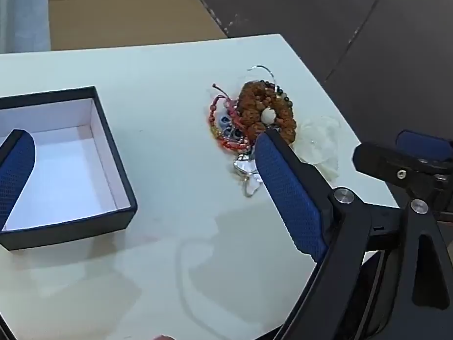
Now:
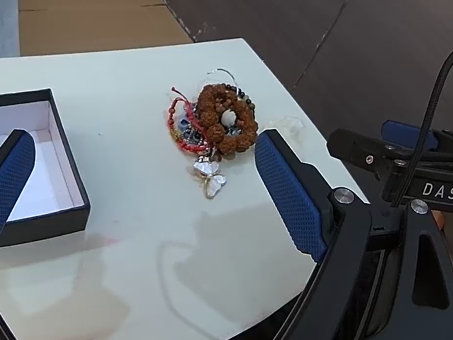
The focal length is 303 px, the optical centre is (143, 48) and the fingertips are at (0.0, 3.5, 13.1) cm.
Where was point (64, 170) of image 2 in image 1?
[107, 168]
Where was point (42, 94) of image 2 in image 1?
[86, 92]
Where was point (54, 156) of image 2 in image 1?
[95, 154]
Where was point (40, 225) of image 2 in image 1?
[85, 227]
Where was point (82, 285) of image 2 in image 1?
[117, 285]
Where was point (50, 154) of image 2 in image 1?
[91, 152]
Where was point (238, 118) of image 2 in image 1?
[277, 116]
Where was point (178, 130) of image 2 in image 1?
[219, 128]
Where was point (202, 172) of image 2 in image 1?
[242, 170]
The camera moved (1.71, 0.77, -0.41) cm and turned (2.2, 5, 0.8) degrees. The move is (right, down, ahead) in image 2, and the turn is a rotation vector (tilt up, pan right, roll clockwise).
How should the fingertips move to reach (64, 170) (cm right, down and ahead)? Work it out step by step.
Same point in image 1: (107, 168)
Lens distortion: too large to triangulate
Depth by eye ≈ 23.3 cm
Right of the camera ≈ -6.6 cm
Down from the camera ≈ 10.2 cm
Offset = (right, down, depth) - fingertips = (-6.6, 10.2, 23.3) - (0.0, 3.5, 13.1) = (-6.6, 6.7, 10.2) cm
If I closed now, would that point be between the fingertips? no
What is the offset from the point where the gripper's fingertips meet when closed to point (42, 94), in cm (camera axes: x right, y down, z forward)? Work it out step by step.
Same point in image 1: (86, 92)
Lens distortion: too large to triangulate
Depth by eye ≈ 24.9 cm
Right of the camera ≈ -8.7 cm
Down from the camera ≈ 4.0 cm
Offset = (right, down, depth) - fingertips = (-8.7, 4.0, 24.9) - (0.0, 3.5, 13.1) = (-8.7, 0.5, 11.8) cm
If I closed now, would that point be between the fingertips? no
